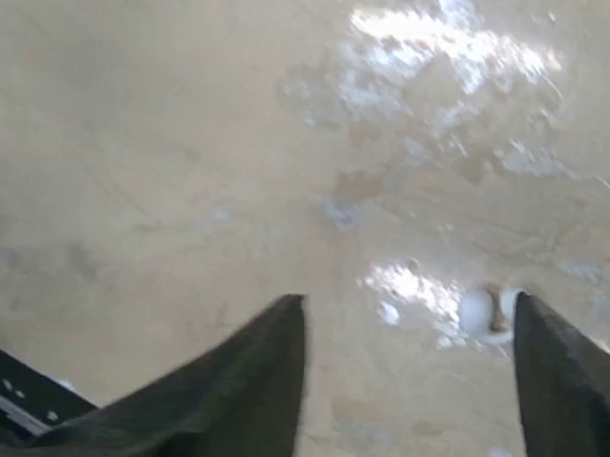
**The surface at (x=51, y=165) vs the surface at (x=232, y=308), which is nearer the lens?**
the surface at (x=232, y=308)

**Let me know the depth of the surface at (x=332, y=341).**
around 294 mm

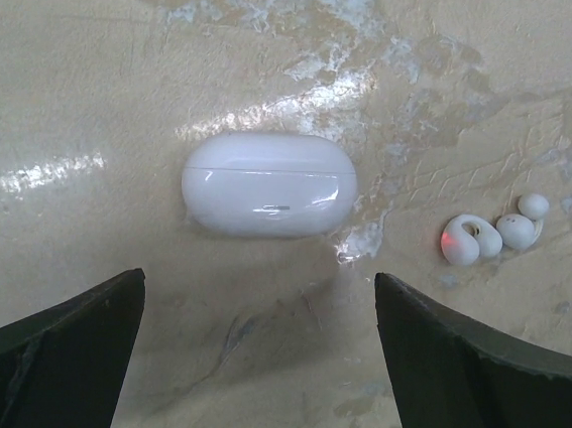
**The surface at (x=42, y=366) vs the surface at (x=520, y=324), which is nearer the lens?**
the surface at (x=42, y=366)

**Let me know the depth of the surface at (x=379, y=246).**
around 179 mm

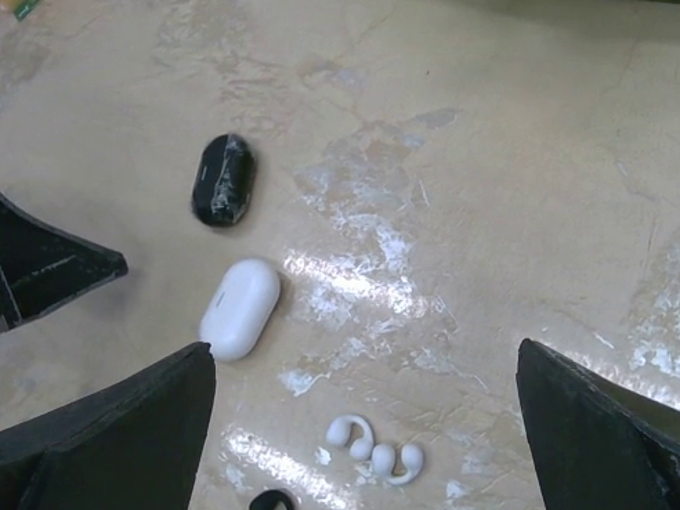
**The surface at (x=64, y=499) vs the surface at (x=227, y=333), which is nearer the lens?**
the surface at (x=64, y=499)

**Let me know the depth of the surface at (x=539, y=241).**
around 305 mm

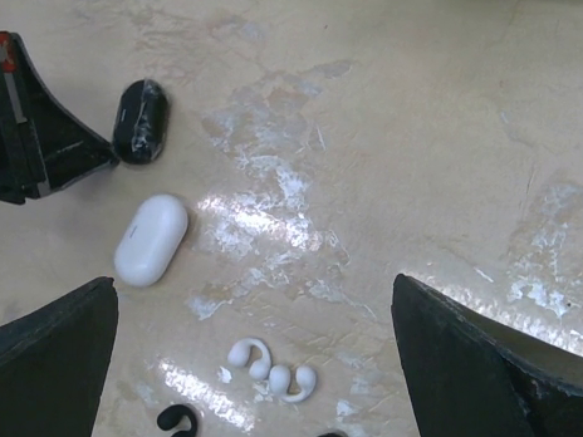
**The surface at (x=288, y=381) vs the surface at (x=238, y=180), which is nearer the lens?**
the surface at (x=288, y=381)

**Let me know the depth of the surface at (x=326, y=299).**
around 309 mm

